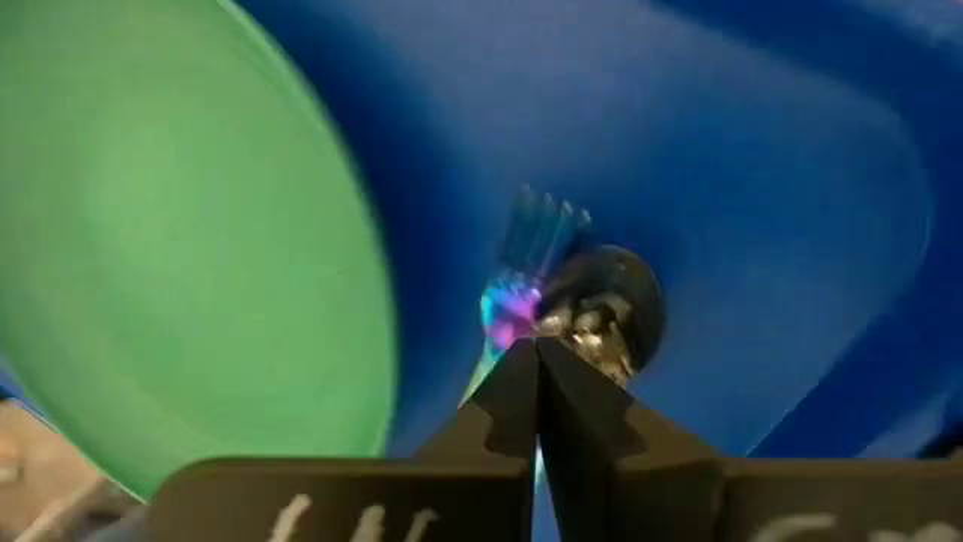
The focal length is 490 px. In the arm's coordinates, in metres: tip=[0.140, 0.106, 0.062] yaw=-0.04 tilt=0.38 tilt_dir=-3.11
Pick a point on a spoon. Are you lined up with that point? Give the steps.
Spoon: pixel (614, 301)
Spot straight below the gripper: (585, 263)
Error right in the picture ≈ 0.011 m
Error up in the picture ≈ -0.010 m
Picture right, in the arm's axes = (cos(yaw), sin(yaw)) = (cos(-0.04), sin(-0.04)) = (0.999, -0.040)
Picture up, in the arm's axes = (-sin(yaw), cos(yaw)) = (0.040, 0.999)
Move = error right × picture right + error up × picture up = 0.011 × (0.999, -0.040) + (-0.010) × (0.040, 0.999) = (0.011, -0.010) m
Target = tip + move = (0.140, 0.106) + (0.011, -0.010) = (0.151, 0.096) m
Length of the move = √(0.011² + (-0.010)²) = 0.015 m
Lined up (within 0.02 m)? 0.015 < 0.02, so yes
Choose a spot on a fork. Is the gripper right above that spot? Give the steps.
Fork: pixel (539, 234)
Spot straight below the gripper: (585, 263)
Error right in the picture ≈ -0.018 m
Error up in the picture ≈ 0.006 m
Picture right, in the arm's axes = (cos(yaw), sin(yaw)) = (cos(-0.04), sin(-0.04)) = (0.999, -0.040)
Picture up, in the arm's axes = (-sin(yaw), cos(yaw)) = (0.040, 0.999)
Move = error right × picture right + error up × picture up = -0.018 × (0.999, -0.040) + 0.006 × (0.040, 0.999) = (-0.018, 0.007) m
Target = tip + move = (0.140, 0.106) + (-0.018, 0.007) = (0.122, 0.113) m
Length of the move = √((-0.018)² + 0.007²) = 0.019 m
Lined up (within 0.02 m)? 0.019 < 0.02, so yes
